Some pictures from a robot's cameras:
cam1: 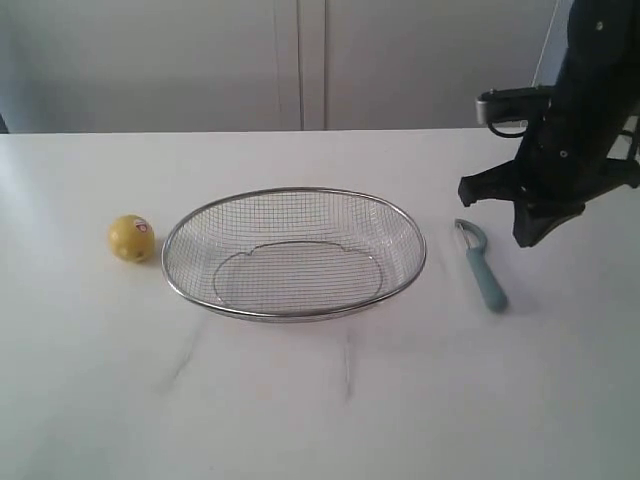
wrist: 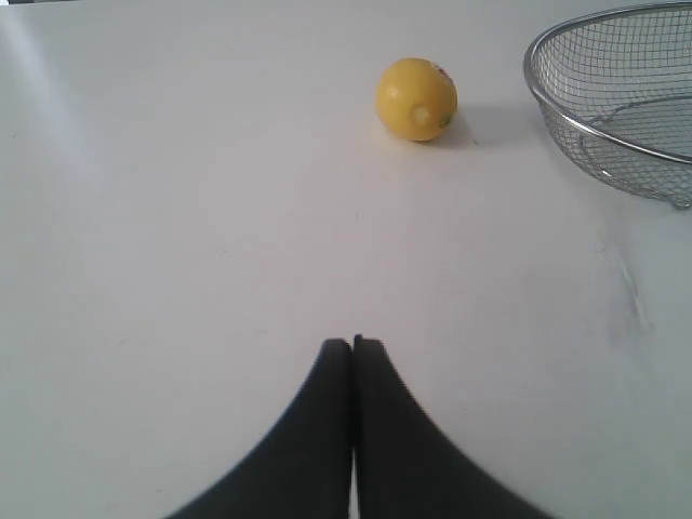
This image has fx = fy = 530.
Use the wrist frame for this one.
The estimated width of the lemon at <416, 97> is 57 millimetres.
